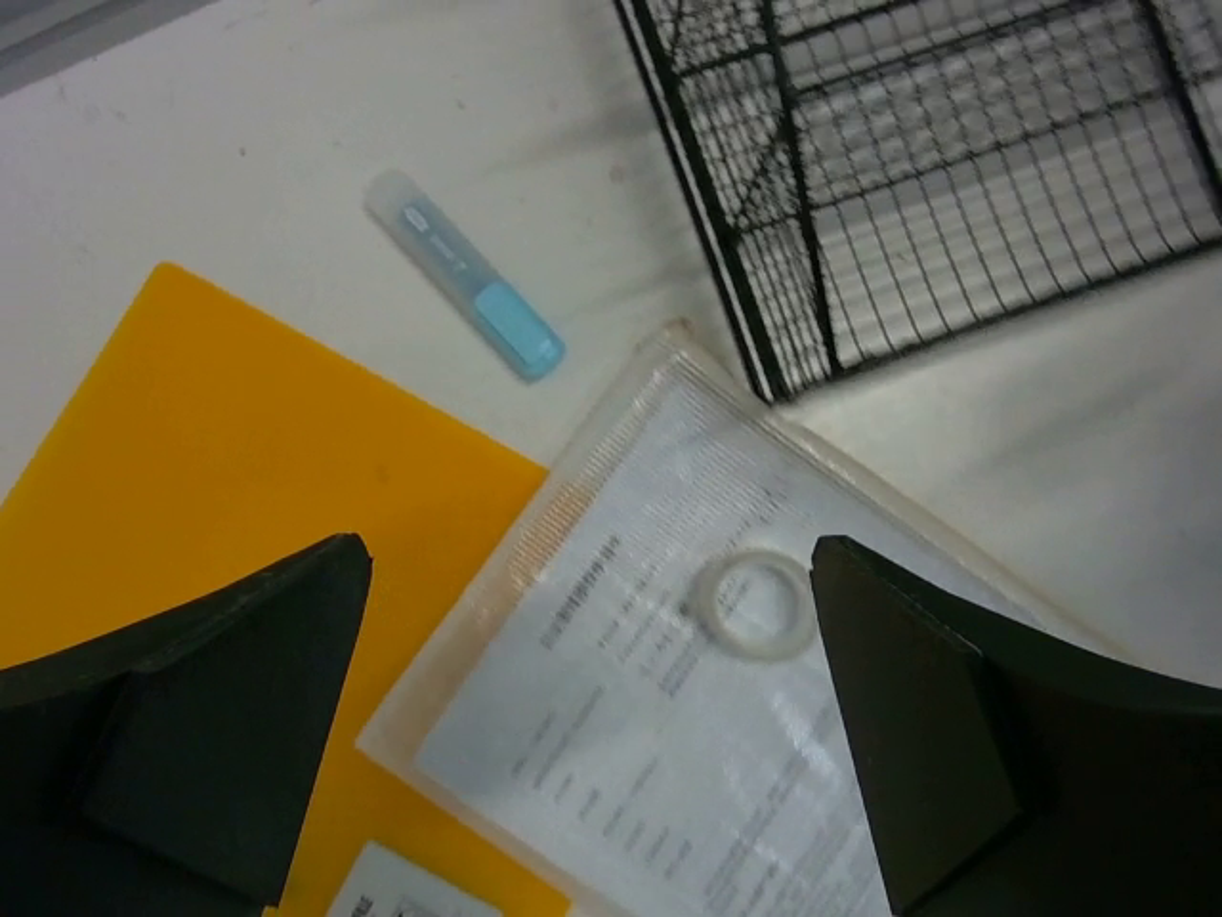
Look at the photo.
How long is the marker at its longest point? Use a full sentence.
Tip to tip, the marker measures about 122 millimetres.

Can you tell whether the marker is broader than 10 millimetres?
Yes.

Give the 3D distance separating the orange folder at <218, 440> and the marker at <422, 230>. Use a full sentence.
distance from the orange folder at <218, 440> to the marker at <422, 230> is roughly 135 millimetres

